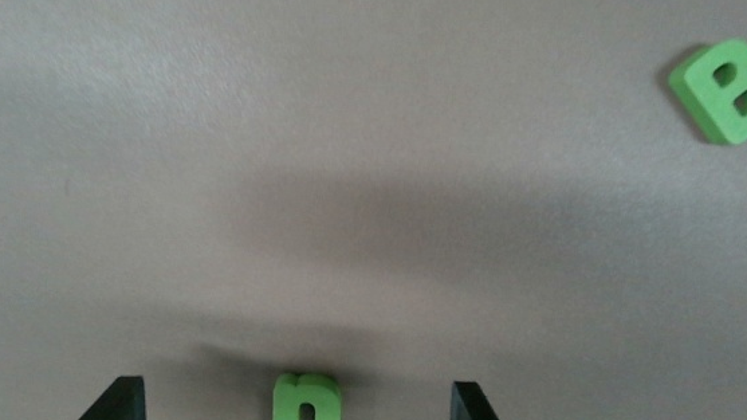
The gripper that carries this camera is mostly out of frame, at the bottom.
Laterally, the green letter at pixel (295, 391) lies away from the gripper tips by 0.2 cm to the left.
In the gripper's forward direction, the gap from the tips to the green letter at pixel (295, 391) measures 1.2 cm.
